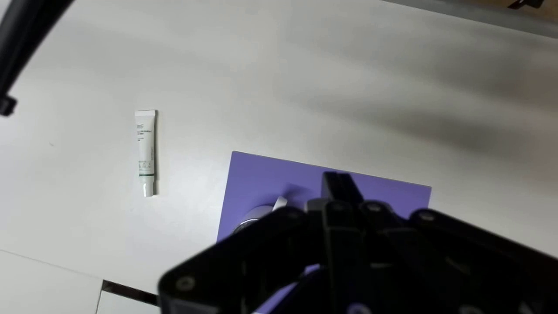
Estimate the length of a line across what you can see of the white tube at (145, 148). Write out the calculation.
Real size ≈ 14.2 cm
Opposite edges: (145, 110), (145, 196)
Apparent size = 196 - 110 = 86 px
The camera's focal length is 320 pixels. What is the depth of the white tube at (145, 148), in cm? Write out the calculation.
Depth = focal length × real size / apparent size = 320 × 14.2 / 86 = 52.8 cm
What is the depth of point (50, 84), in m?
0.544
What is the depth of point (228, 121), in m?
0.524
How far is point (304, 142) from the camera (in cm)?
51.6
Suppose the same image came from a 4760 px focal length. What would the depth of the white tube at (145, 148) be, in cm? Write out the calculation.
Depth = focal length × real size / apparent size = 4760 × 14.2 / 86 = 786.0 cm
